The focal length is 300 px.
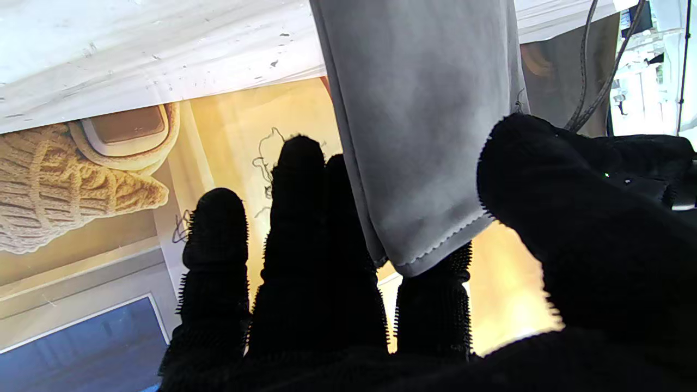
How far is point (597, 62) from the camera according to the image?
88.2 centimetres

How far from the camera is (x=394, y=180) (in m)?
0.096

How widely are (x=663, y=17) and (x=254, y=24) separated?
4.301 m

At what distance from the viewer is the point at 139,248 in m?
0.415

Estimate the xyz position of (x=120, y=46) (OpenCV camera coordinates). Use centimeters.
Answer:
(-18.6, -12.3, 24.1)

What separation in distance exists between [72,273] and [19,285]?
0.055 m

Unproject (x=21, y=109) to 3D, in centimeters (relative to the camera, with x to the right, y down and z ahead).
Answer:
(-34.6, -9.2, 30.9)

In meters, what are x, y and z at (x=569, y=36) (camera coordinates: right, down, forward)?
(0.642, -0.459, 0.848)

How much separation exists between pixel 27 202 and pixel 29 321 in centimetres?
15.1

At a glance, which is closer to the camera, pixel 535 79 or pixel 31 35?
pixel 31 35

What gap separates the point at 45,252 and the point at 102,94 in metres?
0.223

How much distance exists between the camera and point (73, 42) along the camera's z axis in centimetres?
21.6

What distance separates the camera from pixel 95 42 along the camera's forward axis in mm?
226

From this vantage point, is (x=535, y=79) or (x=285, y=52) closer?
(x=285, y=52)

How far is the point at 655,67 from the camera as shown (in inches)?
123.42

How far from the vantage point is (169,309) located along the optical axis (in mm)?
428

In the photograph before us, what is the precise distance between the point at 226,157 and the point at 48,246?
252mm

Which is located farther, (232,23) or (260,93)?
(260,93)

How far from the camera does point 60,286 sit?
0.381 metres

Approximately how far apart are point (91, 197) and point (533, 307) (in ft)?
3.031

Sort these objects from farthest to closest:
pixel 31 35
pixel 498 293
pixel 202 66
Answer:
pixel 498 293 > pixel 202 66 > pixel 31 35

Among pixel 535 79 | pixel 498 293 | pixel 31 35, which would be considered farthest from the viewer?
pixel 535 79

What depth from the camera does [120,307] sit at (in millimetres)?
408
